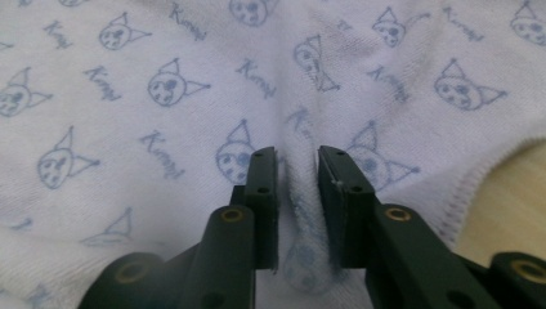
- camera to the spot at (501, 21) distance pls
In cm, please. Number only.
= 16.4
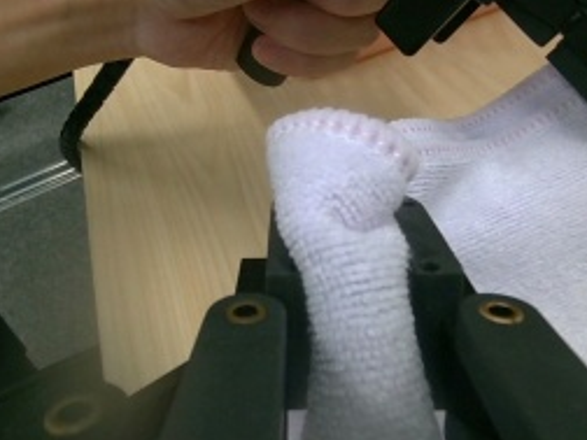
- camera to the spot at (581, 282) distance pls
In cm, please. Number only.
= 13.8
